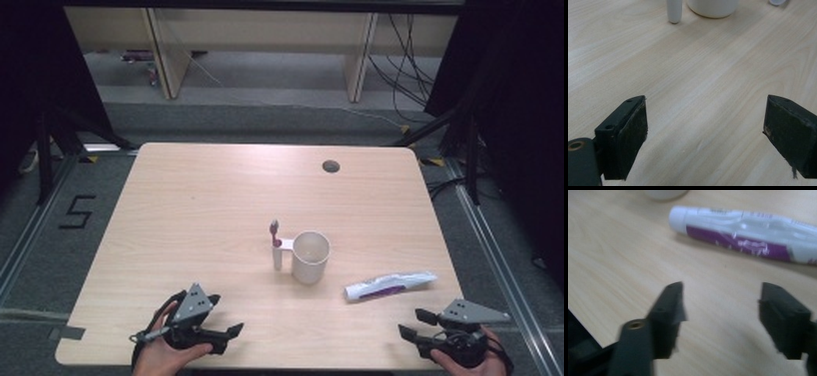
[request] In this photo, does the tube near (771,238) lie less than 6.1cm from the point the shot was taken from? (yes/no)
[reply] No.
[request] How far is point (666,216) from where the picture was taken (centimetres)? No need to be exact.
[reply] 22
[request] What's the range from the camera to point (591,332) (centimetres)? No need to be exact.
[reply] 15
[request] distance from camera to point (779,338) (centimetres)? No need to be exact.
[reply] 7
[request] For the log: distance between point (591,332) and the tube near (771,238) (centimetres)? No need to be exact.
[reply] 18
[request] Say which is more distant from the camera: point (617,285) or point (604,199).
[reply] point (604,199)
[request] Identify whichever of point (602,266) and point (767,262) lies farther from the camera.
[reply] point (602,266)
